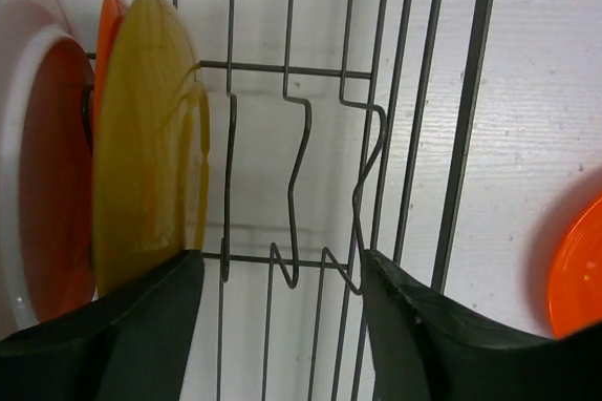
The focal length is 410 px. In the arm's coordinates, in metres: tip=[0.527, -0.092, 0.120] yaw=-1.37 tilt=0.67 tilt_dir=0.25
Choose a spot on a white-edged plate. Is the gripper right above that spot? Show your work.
White-edged plate: at (9, 176)
Spot straight below the gripper: (292, 203)
Offset right in the picture ≈ -0.067 m
Offset up in the picture ≈ 0.035 m
Picture right, in the arm's axes = (cos(yaw), sin(yaw)) = (cos(-1.37), sin(-1.37)) = (0.199, -0.980)
Picture up, in the arm's axes = (-sin(yaw), cos(yaw)) = (0.980, 0.199)
Move = offset right * picture right + offset up * picture up = -0.067 * (0.199, -0.980) + 0.035 * (0.980, 0.199) = (0.021, 0.073) m
New position = tip + move = (0.527, -0.092) + (0.021, 0.073) = (0.548, -0.019) m
Distance to move = sqrt(0.021^2 + 0.073^2) = 0.076 m
Lined up (within 0.02 m)? 0.076 >= 0.02, so no
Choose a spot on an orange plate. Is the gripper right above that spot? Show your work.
Orange plate: at (111, 19)
Spot straight below the gripper: (292, 203)
Offset right in the picture ≈ -0.051 m
Offset up in the picture ≈ 0.080 m
Picture right, in the arm's axes = (cos(yaw), sin(yaw)) = (cos(-1.37), sin(-1.37)) = (0.199, -0.980)
Picture up, in the arm's axes = (-sin(yaw), cos(yaw)) = (0.980, 0.199)
Move = offset right * picture right + offset up * picture up = -0.051 * (0.199, -0.980) + 0.080 * (0.980, 0.199) = (0.068, 0.066) m
New position = tip + move = (0.527, -0.092) + (0.068, 0.066) = (0.595, -0.026) m
Distance to move = sqrt(0.068^2 + 0.066^2) = 0.095 m
Lined up (within 0.02 m)? 0.095 >= 0.02, so no
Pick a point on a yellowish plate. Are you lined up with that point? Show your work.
Yellowish plate: at (151, 145)
Spot straight below the gripper: (292, 203)
Offset right in the picture ≈ -0.035 m
Offset up in the picture ≈ 0.042 m
Picture right, in the arm's axes = (cos(yaw), sin(yaw)) = (cos(-1.37), sin(-1.37)) = (0.199, -0.980)
Picture up, in the arm's axes = (-sin(yaw), cos(yaw)) = (0.980, 0.199)
Move = offset right * picture right + offset up * picture up = -0.035 * (0.199, -0.980) + 0.042 * (0.980, 0.199) = (0.034, 0.043) m
New position = tip + move = (0.527, -0.092) + (0.034, 0.043) = (0.561, -0.049) m
Distance to move = sqrt(0.034^2 + 0.043^2) = 0.055 m
Lined up (within 0.02 m)? 0.055 >= 0.02, so no
